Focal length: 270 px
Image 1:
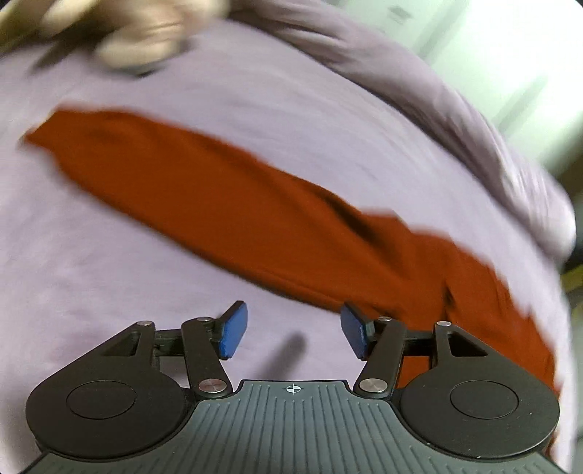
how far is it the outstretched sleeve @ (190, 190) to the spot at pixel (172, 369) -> 13.8 cm
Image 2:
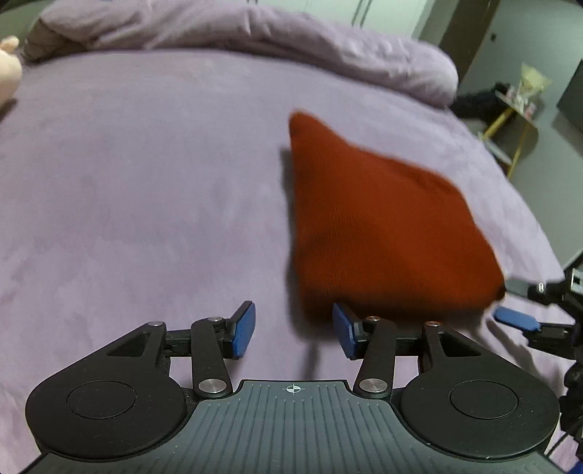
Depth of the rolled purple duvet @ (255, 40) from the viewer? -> 64.8 cm
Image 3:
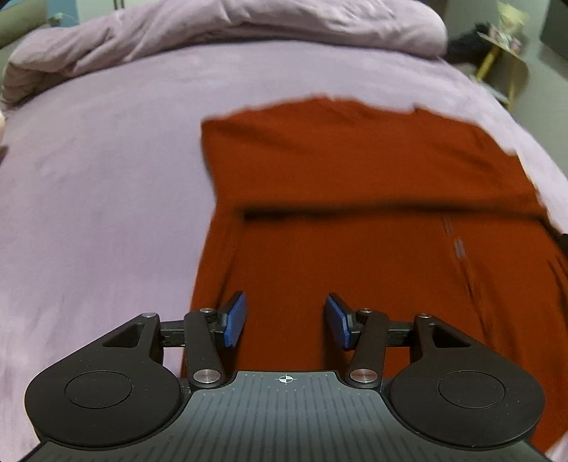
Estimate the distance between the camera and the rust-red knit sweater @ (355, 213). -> 21.5 cm
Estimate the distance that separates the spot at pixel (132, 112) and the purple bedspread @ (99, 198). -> 20.1 cm
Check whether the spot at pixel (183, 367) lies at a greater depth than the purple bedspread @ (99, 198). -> no
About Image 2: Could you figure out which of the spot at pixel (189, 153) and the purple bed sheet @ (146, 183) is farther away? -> the spot at pixel (189, 153)
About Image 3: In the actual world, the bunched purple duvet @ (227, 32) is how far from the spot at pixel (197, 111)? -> 48.7 cm
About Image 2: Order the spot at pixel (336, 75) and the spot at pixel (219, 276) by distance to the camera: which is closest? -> the spot at pixel (219, 276)
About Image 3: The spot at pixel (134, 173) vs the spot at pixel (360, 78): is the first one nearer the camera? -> yes
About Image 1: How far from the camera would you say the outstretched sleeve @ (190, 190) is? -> 20.8 cm
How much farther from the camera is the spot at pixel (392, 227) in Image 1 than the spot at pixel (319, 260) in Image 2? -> 8.7 cm
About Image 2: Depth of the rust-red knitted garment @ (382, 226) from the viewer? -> 20.9 cm
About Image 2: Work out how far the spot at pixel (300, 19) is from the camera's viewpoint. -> 62.0 cm
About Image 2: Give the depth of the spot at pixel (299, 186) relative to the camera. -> 25.5 cm
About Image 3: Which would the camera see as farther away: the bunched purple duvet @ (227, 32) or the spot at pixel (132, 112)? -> the bunched purple duvet @ (227, 32)
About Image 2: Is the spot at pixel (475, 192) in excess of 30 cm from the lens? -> yes
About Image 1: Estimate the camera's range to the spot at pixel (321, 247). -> 23.5 cm
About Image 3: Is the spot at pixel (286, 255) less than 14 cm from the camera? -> no
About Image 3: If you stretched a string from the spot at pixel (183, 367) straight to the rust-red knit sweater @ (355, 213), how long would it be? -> 17.3 cm
